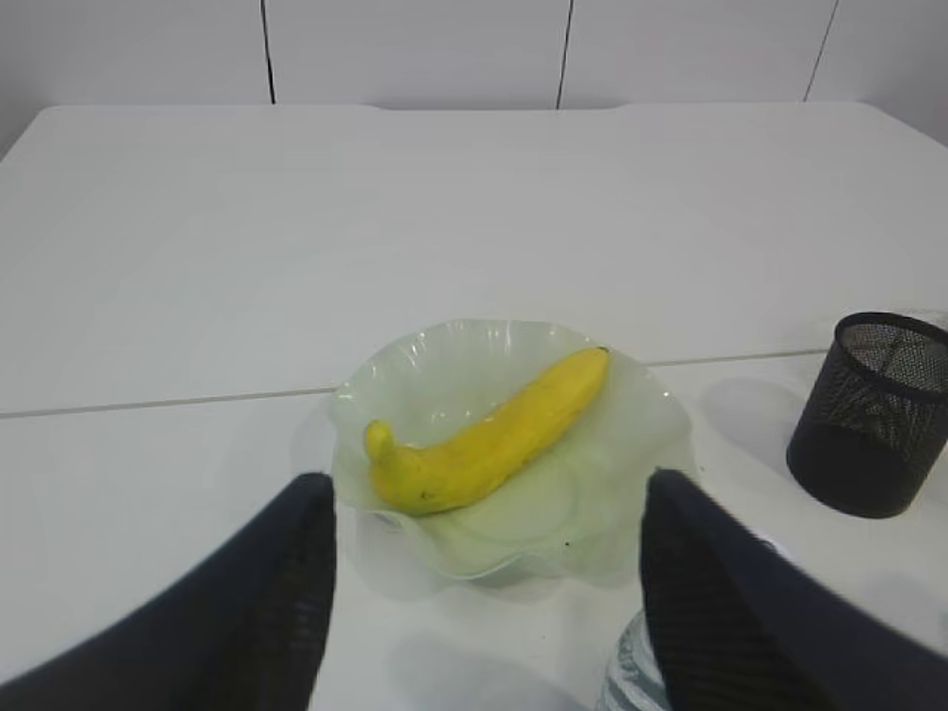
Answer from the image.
Tell me the sideways offset of the translucent pale green ruffled plate at [652, 446] relative to the end effector.
10.5 cm right.
Would the translucent pale green ruffled plate at [652, 446] remain out ahead of the end effector after it moves 50 cm forward?
Nope.
